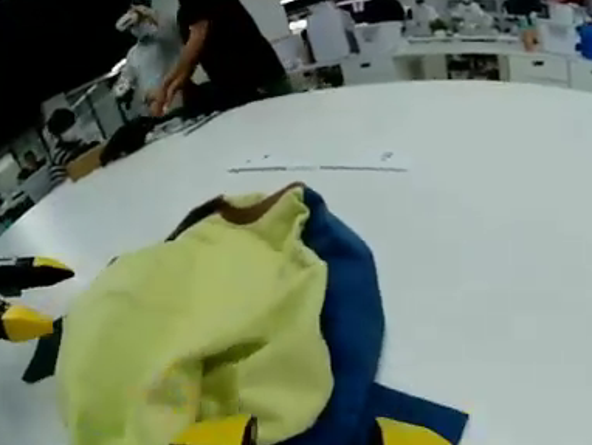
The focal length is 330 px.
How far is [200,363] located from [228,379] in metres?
0.017

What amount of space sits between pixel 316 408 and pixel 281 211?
0.178 meters

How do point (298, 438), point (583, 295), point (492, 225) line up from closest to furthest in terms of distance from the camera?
point (298, 438), point (583, 295), point (492, 225)

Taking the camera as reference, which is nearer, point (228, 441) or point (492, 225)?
point (228, 441)

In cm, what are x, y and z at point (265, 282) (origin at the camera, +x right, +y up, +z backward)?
(-2.2, -4.5, -24.1)

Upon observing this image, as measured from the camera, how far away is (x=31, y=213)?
1151mm

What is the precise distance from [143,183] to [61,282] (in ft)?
1.077

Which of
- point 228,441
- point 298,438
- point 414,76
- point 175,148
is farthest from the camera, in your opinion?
point 414,76

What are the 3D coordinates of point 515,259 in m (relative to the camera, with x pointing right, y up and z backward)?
(0.156, -0.022, -0.196)

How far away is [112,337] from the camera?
16.9 centimetres

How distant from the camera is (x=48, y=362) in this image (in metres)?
0.240

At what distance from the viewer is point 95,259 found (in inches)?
15.99

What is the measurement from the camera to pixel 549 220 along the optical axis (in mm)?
217

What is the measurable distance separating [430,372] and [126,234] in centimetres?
43.7

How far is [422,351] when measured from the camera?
6.36 inches

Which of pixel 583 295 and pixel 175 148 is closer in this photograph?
pixel 583 295

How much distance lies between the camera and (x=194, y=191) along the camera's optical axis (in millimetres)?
497

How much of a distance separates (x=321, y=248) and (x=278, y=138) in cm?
41.4

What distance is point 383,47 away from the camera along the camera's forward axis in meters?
2.029

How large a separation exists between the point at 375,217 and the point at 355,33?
7.519 feet

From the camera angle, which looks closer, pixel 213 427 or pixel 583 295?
pixel 213 427

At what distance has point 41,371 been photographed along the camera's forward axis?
9.07 inches

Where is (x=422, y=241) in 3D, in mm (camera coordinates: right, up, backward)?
(98, -13, -243)
